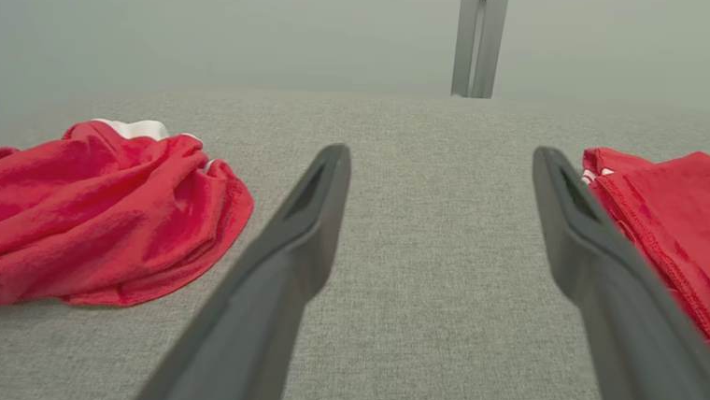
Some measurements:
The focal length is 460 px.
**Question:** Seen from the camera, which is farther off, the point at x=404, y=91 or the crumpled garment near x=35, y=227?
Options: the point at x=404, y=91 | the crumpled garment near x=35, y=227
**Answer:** the point at x=404, y=91

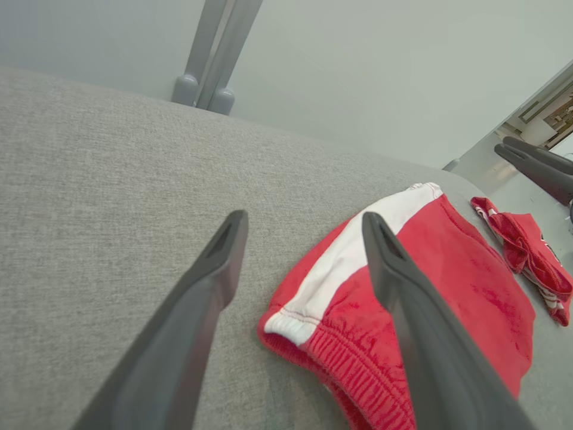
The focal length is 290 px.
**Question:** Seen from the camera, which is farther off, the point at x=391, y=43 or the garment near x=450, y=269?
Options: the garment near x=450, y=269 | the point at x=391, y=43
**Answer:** the point at x=391, y=43

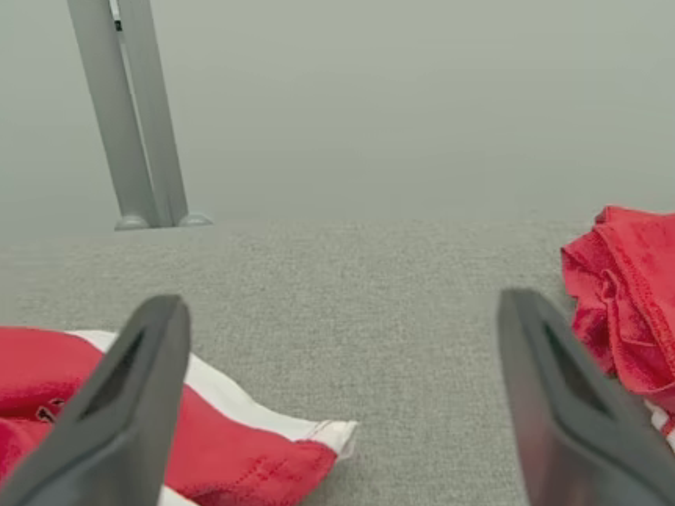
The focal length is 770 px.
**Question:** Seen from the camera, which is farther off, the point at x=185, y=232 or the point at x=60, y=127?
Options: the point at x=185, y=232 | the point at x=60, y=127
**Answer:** the point at x=60, y=127

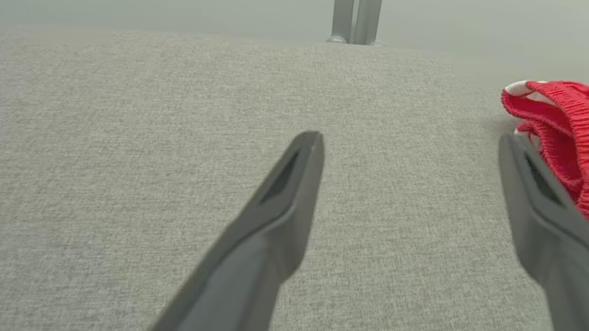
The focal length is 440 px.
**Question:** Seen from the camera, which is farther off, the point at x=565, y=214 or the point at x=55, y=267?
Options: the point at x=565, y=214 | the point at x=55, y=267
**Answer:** the point at x=55, y=267

